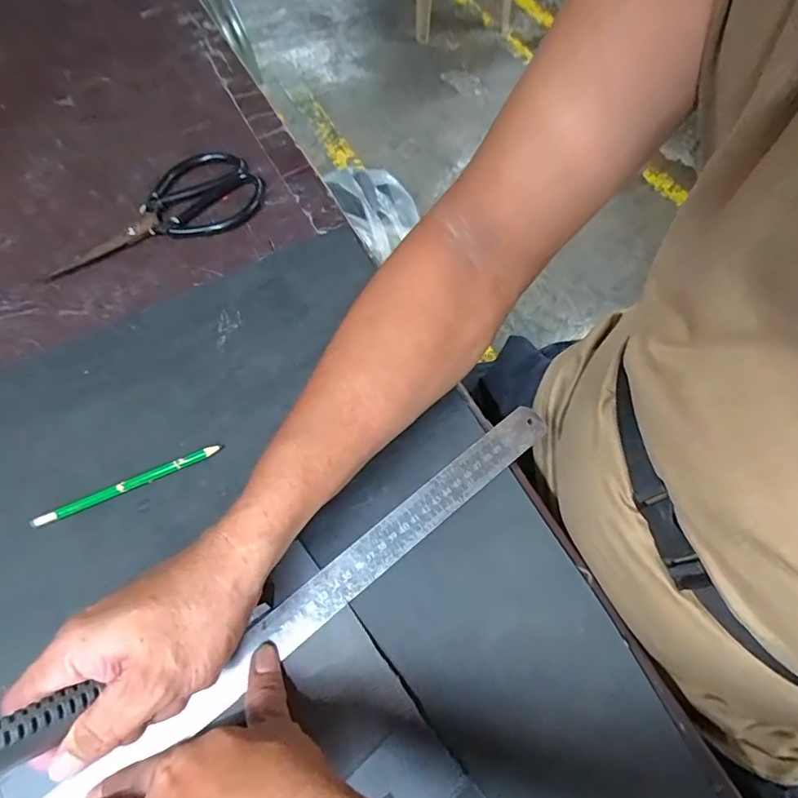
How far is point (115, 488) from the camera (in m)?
0.37
